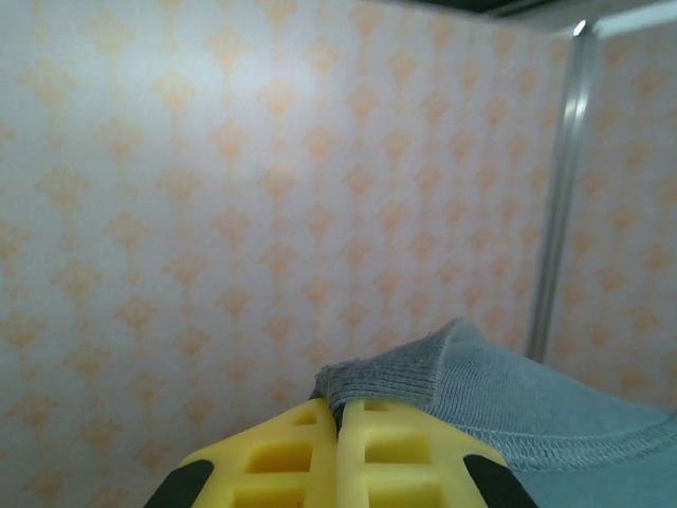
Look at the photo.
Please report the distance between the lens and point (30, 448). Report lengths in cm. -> About 59.0 cm from the camera.
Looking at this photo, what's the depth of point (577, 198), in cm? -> It's 87.2 cm away.
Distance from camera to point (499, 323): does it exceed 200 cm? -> No
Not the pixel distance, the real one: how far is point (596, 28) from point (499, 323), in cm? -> Estimated: 62.4 cm.
